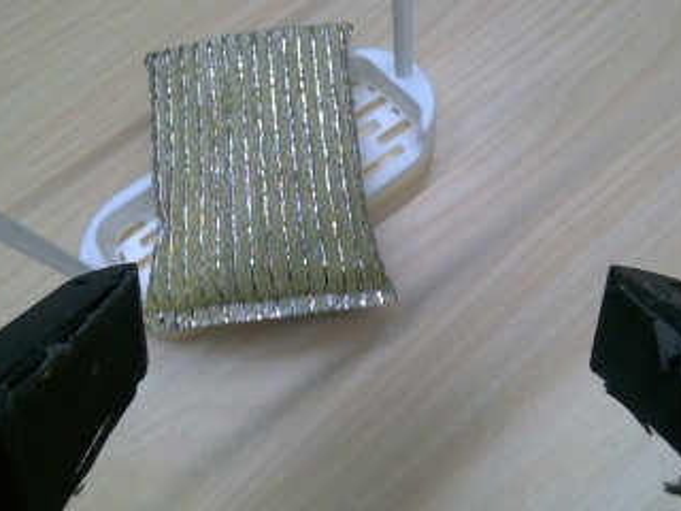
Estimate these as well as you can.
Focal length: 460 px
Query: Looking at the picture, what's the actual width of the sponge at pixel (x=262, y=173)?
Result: 8.3 cm.
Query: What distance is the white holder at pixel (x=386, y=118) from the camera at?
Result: 20.5 cm.
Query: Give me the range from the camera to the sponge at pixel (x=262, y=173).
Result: 18.3 cm.
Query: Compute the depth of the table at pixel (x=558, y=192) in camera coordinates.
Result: 19.6 cm.
